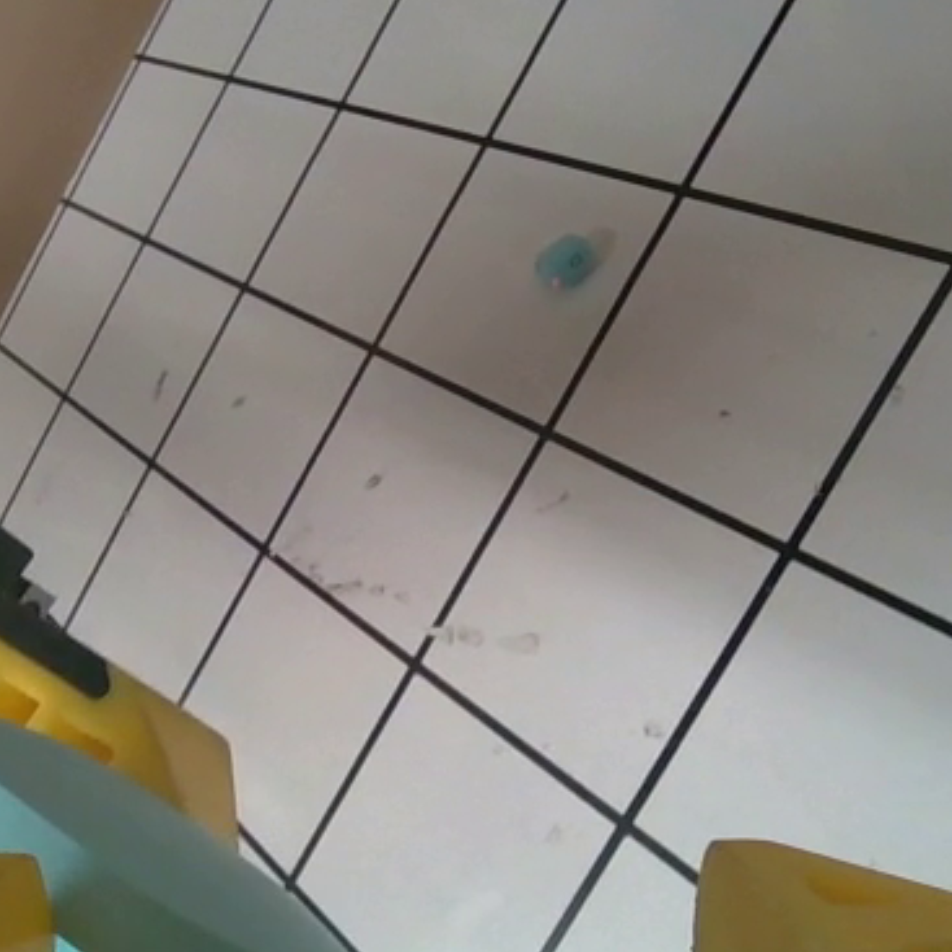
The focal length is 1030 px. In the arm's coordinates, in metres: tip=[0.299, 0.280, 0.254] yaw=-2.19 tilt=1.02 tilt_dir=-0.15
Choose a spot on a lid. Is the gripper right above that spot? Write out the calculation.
Lid: at (154, 898)
Where the gripper would land: (911, 924)
Gap right in the image ≈ -0.016 m
Gap up in the image ≈ 0.000 m
Image right, in the arm's axes = (cos(yaw), sin(yaw)) = (cos(-2.19), sin(-2.19)) = (-0.580, -0.814)
Image up, in the arm's axes = (-sin(yaw), cos(yaw)) = (0.814, -0.580)
Move = gap right · image right + gap up · image up = -0.016 · (-0.580, -0.814) + 0.000 · (0.814, -0.580) = (0.009, 0.013) m
Goal = tip + move = (0.299, 0.280) + (0.009, 0.013) = (0.308, 0.293) m
Distance to move = √(0.009² + 0.013²) = 0.016 m
Lined up (within 0.02 m)? 0.016 < 0.02, so yes
